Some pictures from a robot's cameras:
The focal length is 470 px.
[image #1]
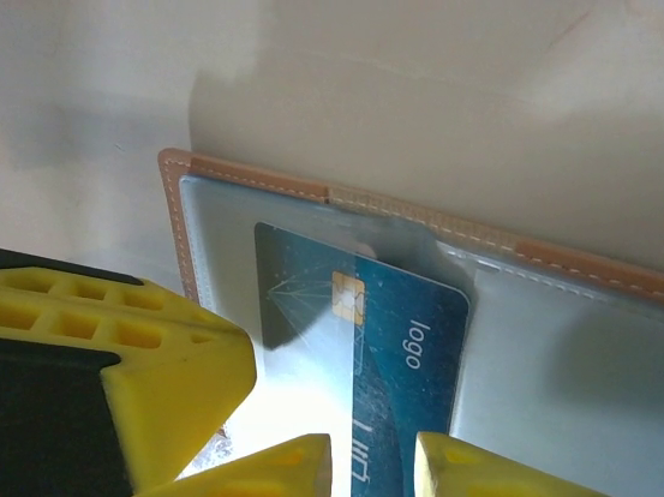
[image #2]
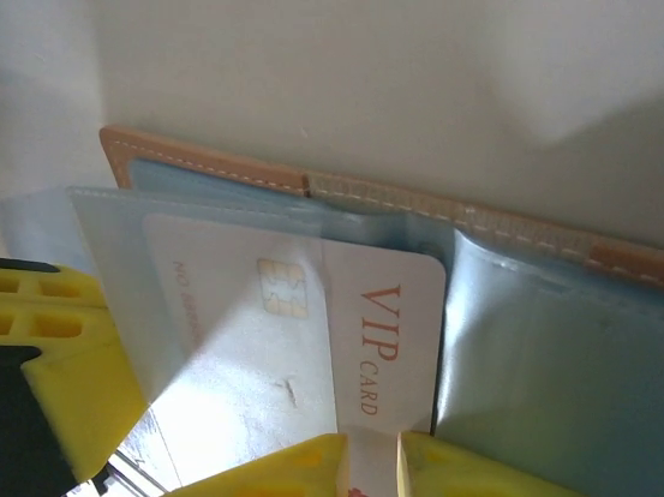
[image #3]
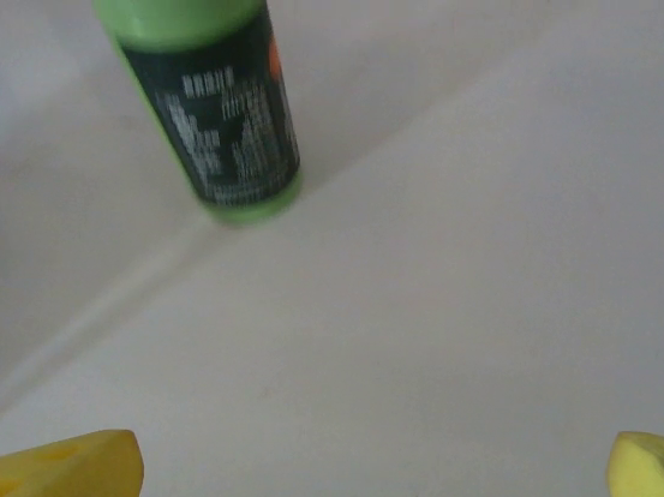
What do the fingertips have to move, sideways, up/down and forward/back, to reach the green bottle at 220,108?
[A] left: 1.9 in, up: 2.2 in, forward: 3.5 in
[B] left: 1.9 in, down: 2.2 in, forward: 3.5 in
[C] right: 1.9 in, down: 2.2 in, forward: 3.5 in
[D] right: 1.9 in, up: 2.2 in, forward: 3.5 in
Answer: A
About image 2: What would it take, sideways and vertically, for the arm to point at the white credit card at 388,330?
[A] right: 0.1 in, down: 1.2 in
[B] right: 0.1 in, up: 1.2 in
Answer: B
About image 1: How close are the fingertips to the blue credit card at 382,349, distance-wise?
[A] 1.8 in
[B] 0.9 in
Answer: B
